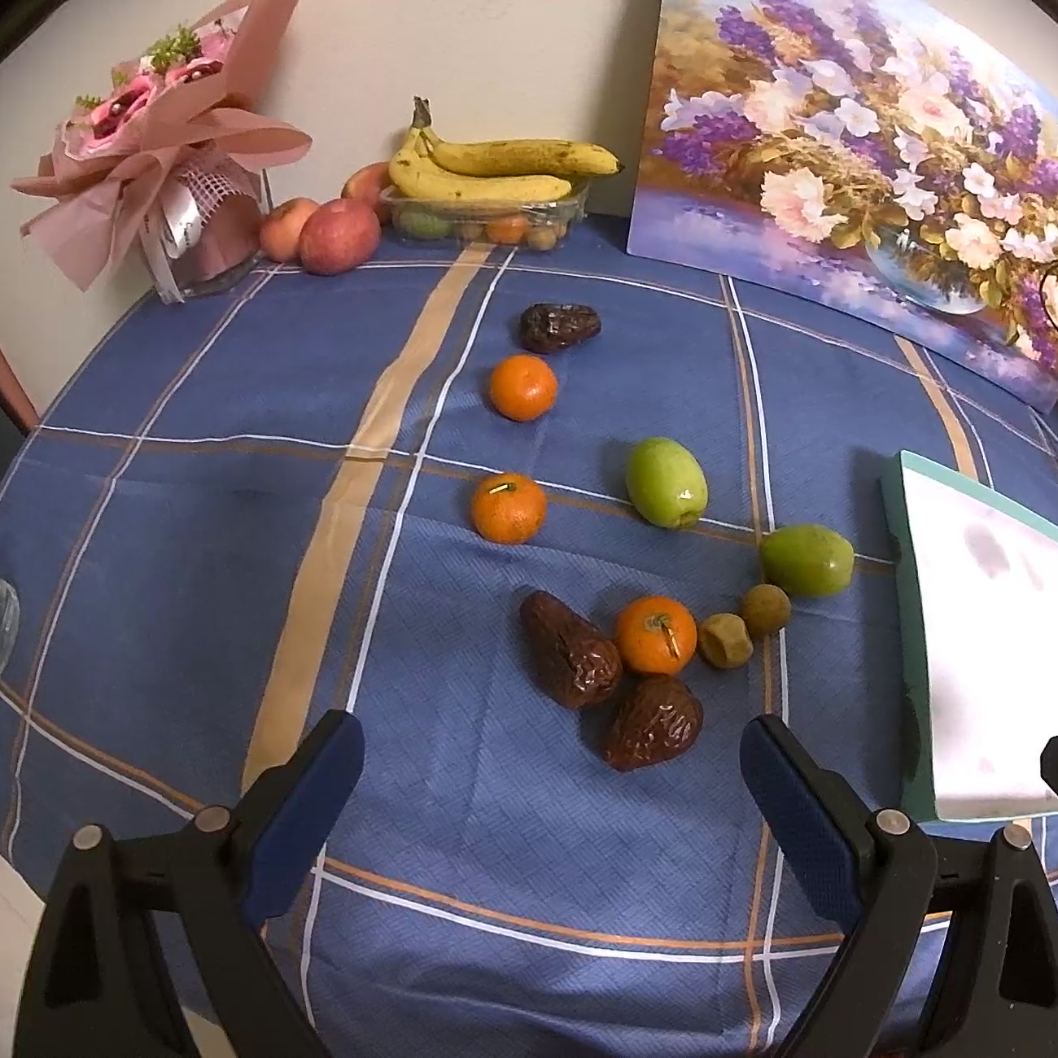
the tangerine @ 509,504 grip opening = 3.4cm
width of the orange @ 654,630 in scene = 3.5cm
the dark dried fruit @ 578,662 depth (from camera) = 19.1cm
